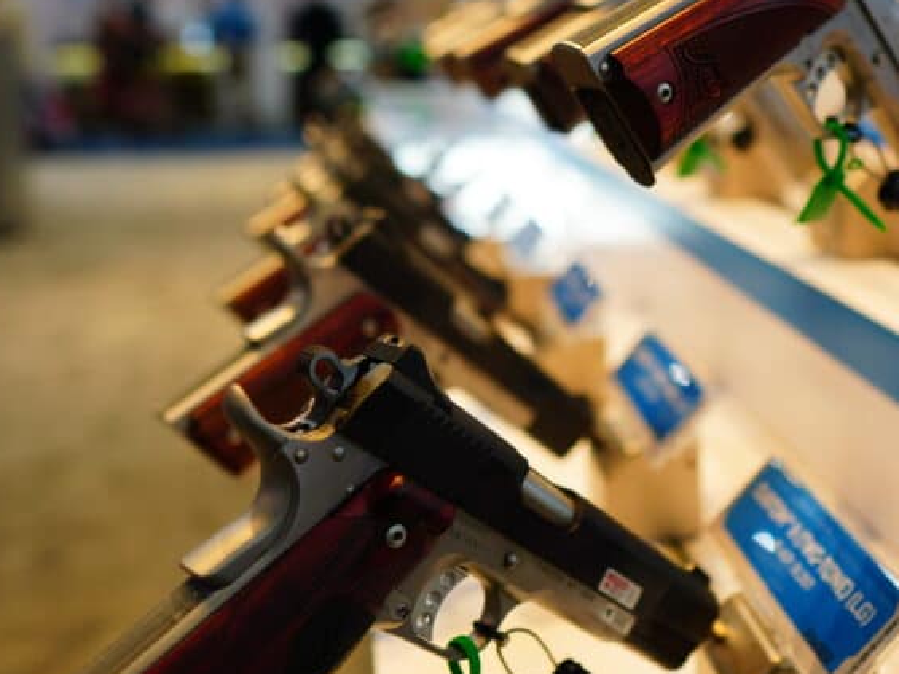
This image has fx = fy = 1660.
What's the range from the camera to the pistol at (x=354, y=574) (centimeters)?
The depth is 46.3 cm.

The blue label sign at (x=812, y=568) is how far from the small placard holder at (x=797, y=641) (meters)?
Estimated: 0.026 m.

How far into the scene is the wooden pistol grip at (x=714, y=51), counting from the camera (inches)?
Close to 19.5 in.

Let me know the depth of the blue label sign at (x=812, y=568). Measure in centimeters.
Depth: 54.5 cm.

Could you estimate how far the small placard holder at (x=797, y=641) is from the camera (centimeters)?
I'd say 53.1 cm.

